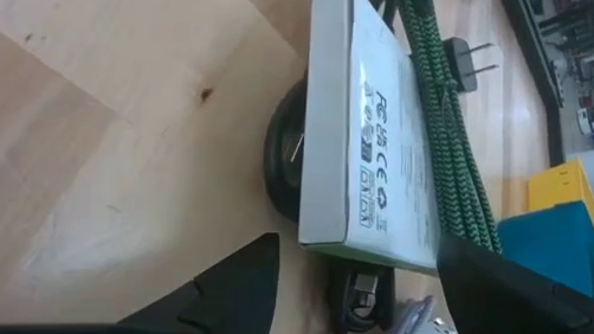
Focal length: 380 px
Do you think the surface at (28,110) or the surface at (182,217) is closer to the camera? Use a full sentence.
Comparing the surface at (28,110) with the surface at (182,217), the nearer to the camera is the surface at (28,110).
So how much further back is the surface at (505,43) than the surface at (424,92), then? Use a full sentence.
The depth of the surface at (505,43) exceeds that of the surface at (424,92) by 33.6 cm.
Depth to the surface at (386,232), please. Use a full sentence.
The surface at (386,232) has a depth from the camera of 11.2 cm.
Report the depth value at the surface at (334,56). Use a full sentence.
Measured from the camera, the surface at (334,56) is 11.5 cm away.
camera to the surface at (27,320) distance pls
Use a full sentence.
From where the picture was taken, the surface at (27,320) is about 8.6 cm away.
